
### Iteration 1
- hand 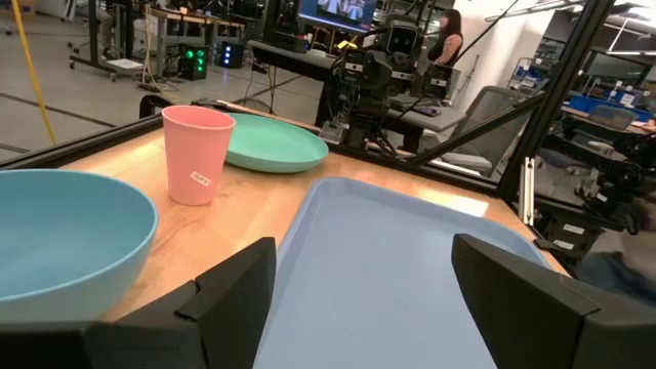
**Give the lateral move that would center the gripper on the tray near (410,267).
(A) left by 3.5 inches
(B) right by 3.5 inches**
(B) right by 3.5 inches


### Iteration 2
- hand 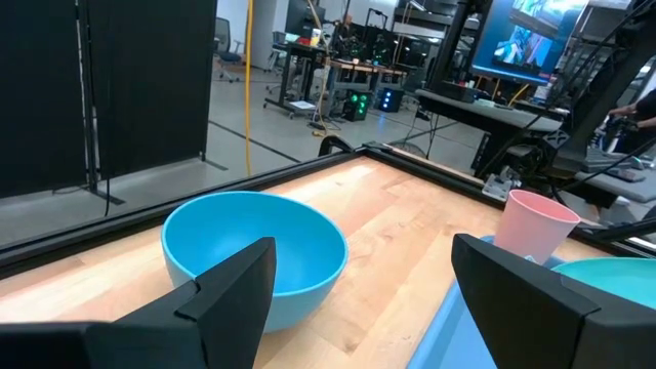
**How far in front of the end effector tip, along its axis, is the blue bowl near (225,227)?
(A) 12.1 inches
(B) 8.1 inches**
(B) 8.1 inches


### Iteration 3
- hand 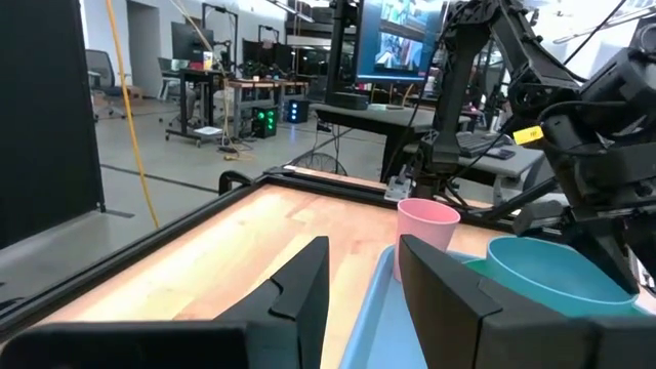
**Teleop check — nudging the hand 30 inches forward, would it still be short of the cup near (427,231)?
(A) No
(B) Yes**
(A) No

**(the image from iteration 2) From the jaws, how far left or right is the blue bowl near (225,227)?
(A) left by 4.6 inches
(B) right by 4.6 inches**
(A) left by 4.6 inches

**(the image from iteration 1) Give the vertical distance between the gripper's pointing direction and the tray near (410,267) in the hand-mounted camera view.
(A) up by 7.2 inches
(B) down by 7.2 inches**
(B) down by 7.2 inches

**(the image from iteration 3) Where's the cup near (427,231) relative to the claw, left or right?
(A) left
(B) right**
(B) right

